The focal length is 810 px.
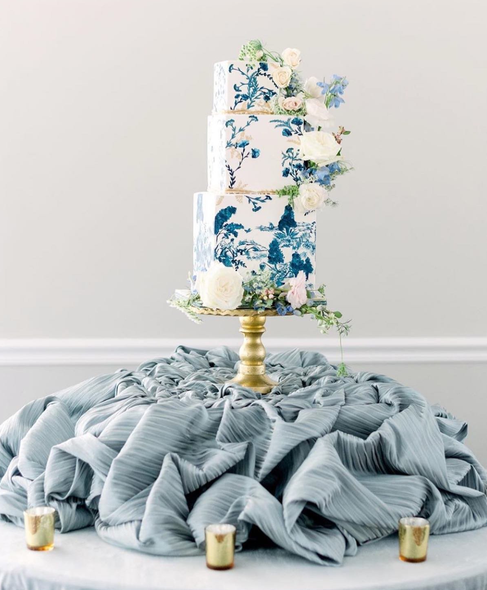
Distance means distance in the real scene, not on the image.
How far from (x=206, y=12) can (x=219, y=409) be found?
1603mm

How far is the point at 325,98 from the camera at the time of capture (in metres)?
1.71

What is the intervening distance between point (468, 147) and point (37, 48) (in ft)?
4.79

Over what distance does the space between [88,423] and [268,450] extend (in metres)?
0.36

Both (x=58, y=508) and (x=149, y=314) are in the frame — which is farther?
(x=149, y=314)

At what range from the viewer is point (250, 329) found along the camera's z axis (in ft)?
5.64

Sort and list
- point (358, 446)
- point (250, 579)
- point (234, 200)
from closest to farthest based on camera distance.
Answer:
point (250, 579) < point (358, 446) < point (234, 200)

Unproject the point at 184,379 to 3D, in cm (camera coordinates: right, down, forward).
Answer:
(-13, 19, 177)

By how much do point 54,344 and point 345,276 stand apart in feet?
3.24

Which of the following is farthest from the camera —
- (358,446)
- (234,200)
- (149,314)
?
(149,314)

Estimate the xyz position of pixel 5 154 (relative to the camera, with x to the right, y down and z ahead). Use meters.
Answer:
(-0.77, -0.45, 2.62)

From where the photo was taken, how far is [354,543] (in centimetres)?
127

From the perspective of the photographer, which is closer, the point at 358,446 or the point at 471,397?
the point at 358,446

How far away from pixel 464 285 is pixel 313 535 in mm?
1686

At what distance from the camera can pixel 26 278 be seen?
2.65 meters

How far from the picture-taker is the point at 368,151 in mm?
2688

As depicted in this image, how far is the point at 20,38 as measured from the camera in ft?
8.53

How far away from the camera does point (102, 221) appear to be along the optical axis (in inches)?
104

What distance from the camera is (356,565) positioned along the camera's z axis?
1226 millimetres

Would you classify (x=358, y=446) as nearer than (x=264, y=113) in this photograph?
Yes

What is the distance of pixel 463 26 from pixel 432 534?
1919 mm

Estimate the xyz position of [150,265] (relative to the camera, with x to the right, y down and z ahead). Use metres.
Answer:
(-0.30, -0.10, 2.65)

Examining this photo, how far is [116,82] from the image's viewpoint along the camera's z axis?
8.60ft
